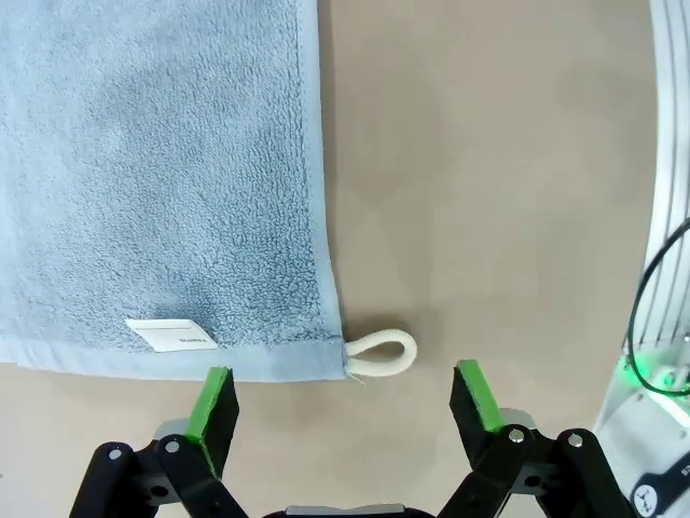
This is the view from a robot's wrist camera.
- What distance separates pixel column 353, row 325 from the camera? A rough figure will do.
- about 17 cm
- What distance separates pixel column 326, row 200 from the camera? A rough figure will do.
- about 15 cm
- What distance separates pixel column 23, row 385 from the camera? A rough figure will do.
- about 18 cm
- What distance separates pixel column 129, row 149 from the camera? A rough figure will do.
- about 14 cm
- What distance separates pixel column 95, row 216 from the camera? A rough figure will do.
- about 15 cm
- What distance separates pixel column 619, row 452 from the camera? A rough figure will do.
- about 32 cm
